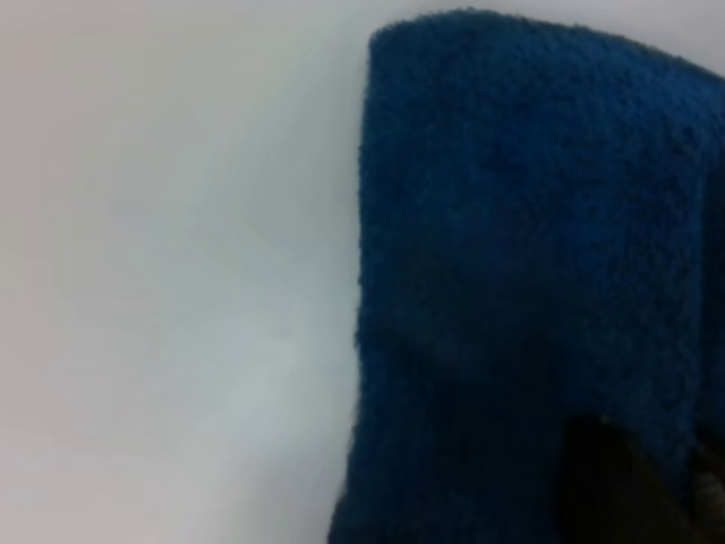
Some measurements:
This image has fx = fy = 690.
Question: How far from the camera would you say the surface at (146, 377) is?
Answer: roughly 128 mm

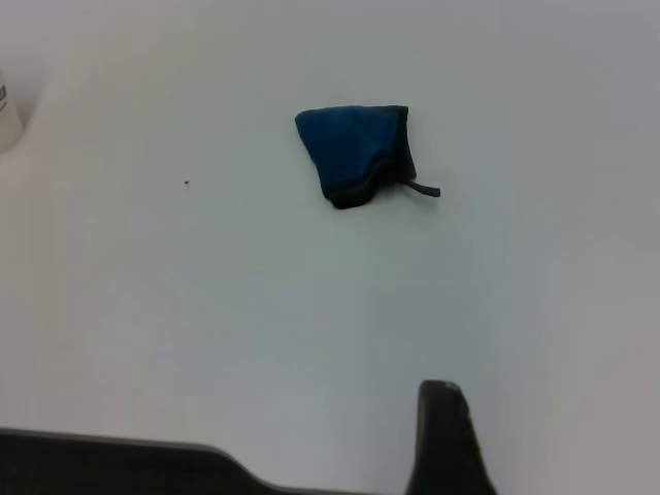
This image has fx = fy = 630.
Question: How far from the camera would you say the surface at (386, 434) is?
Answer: roughly 472 mm

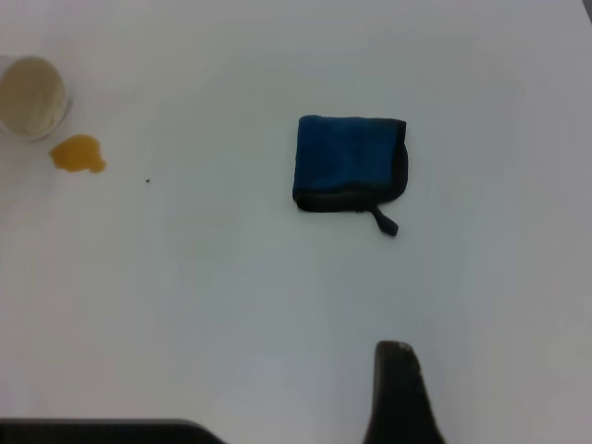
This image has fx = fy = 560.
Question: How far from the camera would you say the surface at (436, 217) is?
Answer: roughly 551 mm

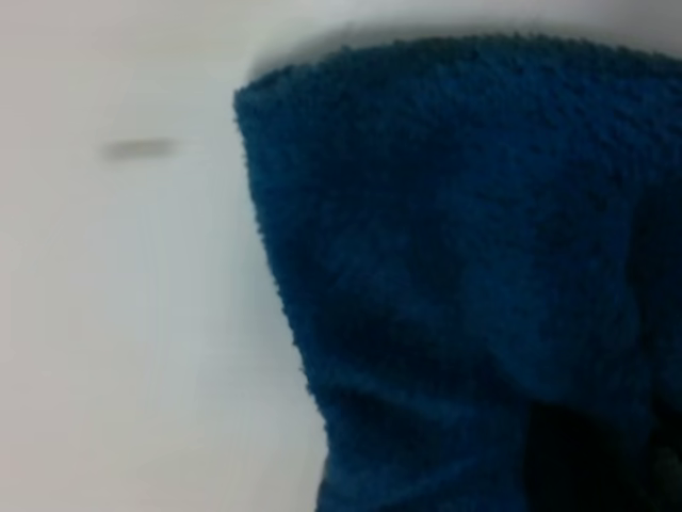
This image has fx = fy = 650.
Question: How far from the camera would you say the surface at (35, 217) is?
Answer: roughly 124 mm

